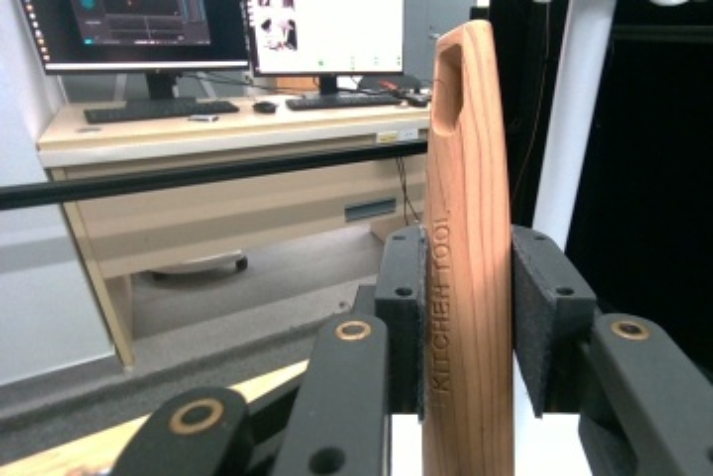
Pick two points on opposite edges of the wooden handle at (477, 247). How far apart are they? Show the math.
Physical span ≈ 1.8 cm
Endpoints: (428, 247), (509, 247)
Span in pixels = 509 - 428 = 81 px
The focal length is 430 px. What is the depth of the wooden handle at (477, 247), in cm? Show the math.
Distance = focal length * physical span / span in pixels = 430 * 1.8 / 81 = 9.6 cm
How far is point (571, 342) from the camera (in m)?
0.08
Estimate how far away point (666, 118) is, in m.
1.16
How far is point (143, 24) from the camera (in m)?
1.37
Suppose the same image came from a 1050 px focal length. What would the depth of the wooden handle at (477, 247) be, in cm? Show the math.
Distance = focal length * physical span / span in pixels = 1050 * 1.8 / 81 = 23.3 cm
